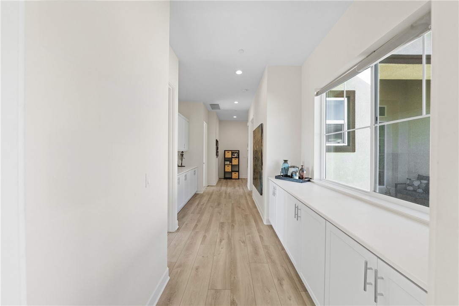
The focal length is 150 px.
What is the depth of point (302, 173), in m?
2.360
